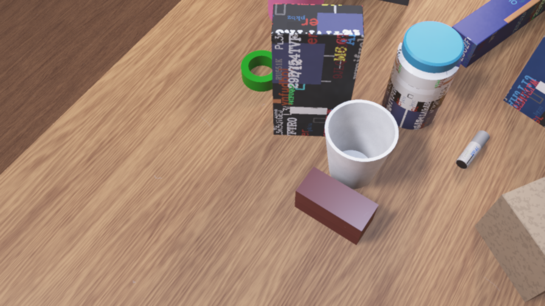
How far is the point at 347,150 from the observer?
0.574 m

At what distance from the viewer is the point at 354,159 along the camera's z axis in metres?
0.480

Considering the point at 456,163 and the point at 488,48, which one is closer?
the point at 456,163

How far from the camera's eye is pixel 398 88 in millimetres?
543

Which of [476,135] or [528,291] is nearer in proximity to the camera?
[528,291]

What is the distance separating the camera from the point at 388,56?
2.124ft

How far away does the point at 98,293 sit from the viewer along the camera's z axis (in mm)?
501

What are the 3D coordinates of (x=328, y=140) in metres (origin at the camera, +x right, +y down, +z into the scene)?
(0.054, -0.012, 0.491)

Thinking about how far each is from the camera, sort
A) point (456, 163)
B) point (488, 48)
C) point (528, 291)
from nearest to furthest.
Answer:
point (528, 291)
point (456, 163)
point (488, 48)

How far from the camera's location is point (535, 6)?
64.2 cm

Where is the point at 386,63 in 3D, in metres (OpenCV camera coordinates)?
(0.144, -0.113, 0.642)

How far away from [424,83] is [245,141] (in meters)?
0.206

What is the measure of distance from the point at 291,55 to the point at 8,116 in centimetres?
155.6

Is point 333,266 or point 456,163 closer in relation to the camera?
point 333,266

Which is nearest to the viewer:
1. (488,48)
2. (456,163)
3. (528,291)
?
(528,291)

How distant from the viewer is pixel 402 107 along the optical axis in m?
0.557

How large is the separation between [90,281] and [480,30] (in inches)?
20.53

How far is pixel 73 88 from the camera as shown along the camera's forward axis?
70.24 inches

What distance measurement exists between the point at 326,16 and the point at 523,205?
0.805ft

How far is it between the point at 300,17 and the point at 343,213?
7.52 inches

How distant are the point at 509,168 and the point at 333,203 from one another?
214 mm

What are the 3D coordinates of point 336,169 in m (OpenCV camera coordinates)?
(0.066, 0.017, 0.523)

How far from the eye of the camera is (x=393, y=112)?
1.884ft
